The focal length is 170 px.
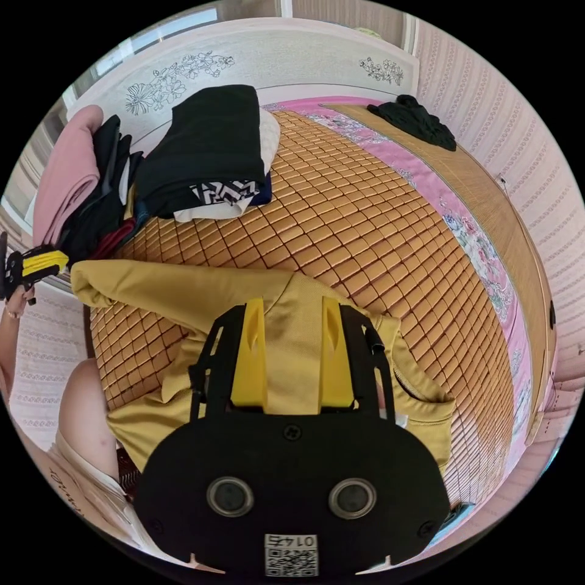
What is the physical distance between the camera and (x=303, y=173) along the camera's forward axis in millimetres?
304

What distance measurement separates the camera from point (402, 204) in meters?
0.29

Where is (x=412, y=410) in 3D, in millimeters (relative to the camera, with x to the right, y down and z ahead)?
(174, 164, 184)

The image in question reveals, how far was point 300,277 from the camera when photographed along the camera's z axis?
9.24 inches

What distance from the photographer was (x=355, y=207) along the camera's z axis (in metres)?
0.28

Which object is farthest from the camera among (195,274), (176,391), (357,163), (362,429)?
(357,163)

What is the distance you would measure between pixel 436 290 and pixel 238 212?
0.36 m

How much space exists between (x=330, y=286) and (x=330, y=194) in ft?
0.61

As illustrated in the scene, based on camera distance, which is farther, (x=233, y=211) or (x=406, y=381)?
(x=233, y=211)

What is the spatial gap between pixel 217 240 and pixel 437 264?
0.40 m

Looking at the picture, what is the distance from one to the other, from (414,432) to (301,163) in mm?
556

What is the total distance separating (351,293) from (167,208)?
311 mm

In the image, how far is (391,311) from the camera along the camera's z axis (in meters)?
0.23

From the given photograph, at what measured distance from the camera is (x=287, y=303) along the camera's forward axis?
0.746 ft

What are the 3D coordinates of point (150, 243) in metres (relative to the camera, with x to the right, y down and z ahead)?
(-0.289, -0.110, 0.260)

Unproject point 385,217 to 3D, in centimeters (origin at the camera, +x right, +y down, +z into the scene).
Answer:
(17.1, -15.1, 27.3)

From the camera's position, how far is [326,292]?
23.0 cm

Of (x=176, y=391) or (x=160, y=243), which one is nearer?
(x=176, y=391)

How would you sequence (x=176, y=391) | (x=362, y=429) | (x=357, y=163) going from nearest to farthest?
1. (x=362, y=429)
2. (x=176, y=391)
3. (x=357, y=163)

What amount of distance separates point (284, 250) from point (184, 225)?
0.21m

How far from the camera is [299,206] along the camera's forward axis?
274mm

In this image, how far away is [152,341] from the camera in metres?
0.21
